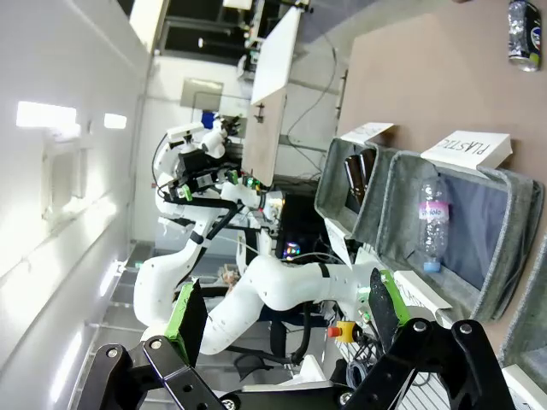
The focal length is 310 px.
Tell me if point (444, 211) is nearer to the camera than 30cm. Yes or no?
no
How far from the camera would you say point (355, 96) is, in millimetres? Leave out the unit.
890
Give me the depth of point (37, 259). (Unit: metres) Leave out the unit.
2.095
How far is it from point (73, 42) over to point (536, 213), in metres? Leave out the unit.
3.418
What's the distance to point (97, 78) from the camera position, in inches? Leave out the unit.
121.7
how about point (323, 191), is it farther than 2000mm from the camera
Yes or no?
no
